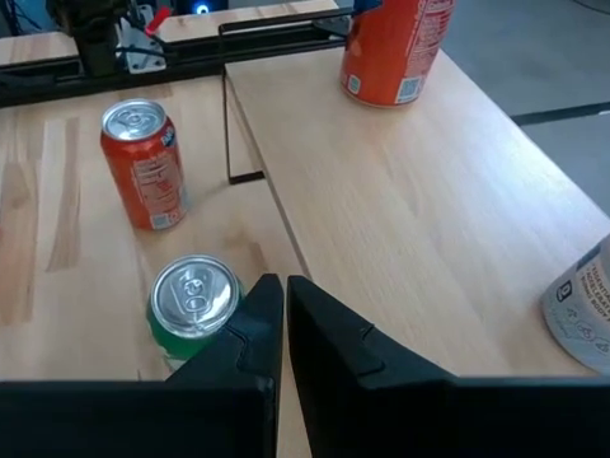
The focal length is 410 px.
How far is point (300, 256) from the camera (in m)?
0.241
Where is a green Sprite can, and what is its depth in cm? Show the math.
Location: (197, 290)
Endpoints: (154, 337), (225, 266)
Size in the image = sqrt((225 - 154)^2 + (337 - 266)^2) = 100 px
Physical size: about 6.0 cm
Distance from the camera = focal length * physical size / size in the image = 410 * 6.0 / 100 = 24.6 cm
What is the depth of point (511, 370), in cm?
19.8
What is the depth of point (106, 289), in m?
0.388
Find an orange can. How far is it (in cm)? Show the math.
Location: (398, 32)
Endpoints: (347, 38), (435, 57)
Size in the image = sqrt((435 - 347)^2 + (57 - 38)^2) = 90 px
Physical size: about 6.4 cm
Distance from the camera = focal length * physical size / size in the image = 410 * 6.4 / 90 = 29.2 cm
